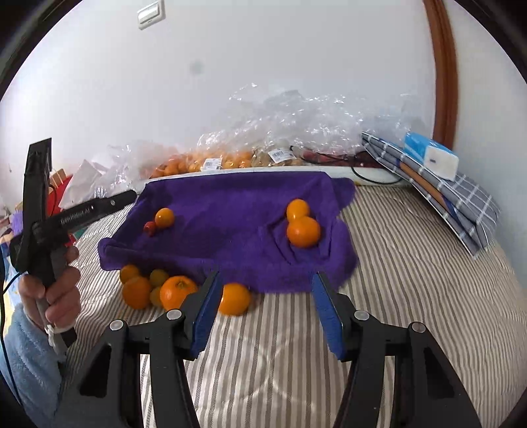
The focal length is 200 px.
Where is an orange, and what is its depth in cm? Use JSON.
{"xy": [302, 232], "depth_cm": 22.9}
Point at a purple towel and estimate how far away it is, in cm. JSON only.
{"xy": [229, 226], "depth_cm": 29.6}
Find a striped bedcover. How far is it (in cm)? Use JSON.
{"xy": [266, 369], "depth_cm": 14.4}
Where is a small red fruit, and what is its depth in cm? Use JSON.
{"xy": [149, 227], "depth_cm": 29.0}
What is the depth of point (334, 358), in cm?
14.3
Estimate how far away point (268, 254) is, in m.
0.241
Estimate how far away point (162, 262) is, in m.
0.215
